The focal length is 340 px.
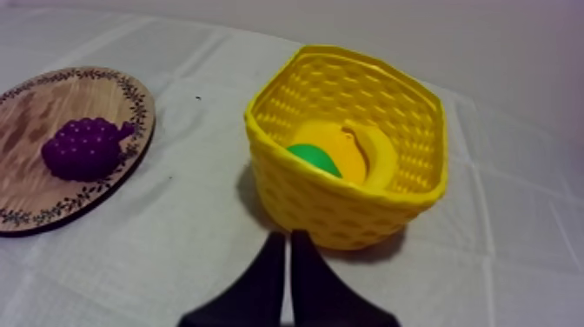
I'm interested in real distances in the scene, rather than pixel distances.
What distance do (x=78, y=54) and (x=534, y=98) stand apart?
876mm

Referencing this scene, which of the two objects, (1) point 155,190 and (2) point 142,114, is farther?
(2) point 142,114

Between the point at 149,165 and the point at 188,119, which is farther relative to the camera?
the point at 188,119

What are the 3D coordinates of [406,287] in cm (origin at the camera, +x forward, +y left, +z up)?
(29.6, -10.0, -11.7)

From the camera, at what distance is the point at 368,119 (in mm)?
422

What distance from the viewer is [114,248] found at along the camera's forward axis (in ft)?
0.856

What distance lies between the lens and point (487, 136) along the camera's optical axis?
1.719 feet

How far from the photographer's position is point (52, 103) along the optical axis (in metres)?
0.372

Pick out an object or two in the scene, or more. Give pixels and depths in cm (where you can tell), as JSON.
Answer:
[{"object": "grapes", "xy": [82, 148], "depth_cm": 27.2}, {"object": "banana", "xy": [383, 156], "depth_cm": 37.5}, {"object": "green fruit", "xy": [313, 158]}, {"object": "board", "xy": [77, 90], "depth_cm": 39.5}, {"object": "basket", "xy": [330, 204], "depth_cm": 24.9}]

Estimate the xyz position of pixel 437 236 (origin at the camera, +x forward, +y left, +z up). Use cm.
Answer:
(34.7, -15.1, -8.0)

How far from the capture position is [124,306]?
0.228m

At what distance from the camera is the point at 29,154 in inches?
11.97

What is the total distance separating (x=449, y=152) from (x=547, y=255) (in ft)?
0.693

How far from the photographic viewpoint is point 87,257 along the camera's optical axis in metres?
0.246

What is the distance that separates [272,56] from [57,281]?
459 millimetres

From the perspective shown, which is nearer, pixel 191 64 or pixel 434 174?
pixel 434 174

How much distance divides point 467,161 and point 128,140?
45.5 centimetres

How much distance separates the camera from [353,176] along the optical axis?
0.380 meters
